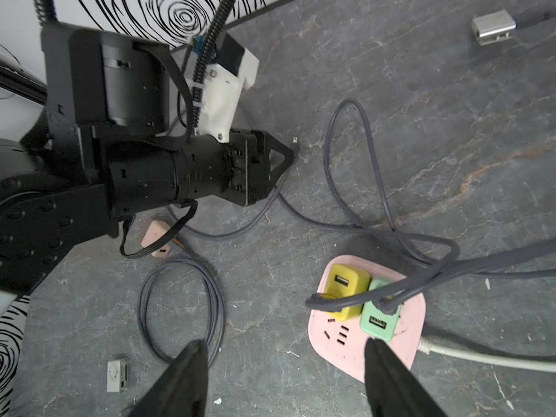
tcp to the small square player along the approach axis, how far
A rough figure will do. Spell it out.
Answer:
Eighteen centimetres
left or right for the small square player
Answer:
Left
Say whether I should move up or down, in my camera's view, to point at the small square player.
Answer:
Down
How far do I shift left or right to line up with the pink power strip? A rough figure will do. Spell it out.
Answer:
Six centimetres right
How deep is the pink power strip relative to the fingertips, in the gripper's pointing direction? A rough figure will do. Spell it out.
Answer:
Eleven centimetres
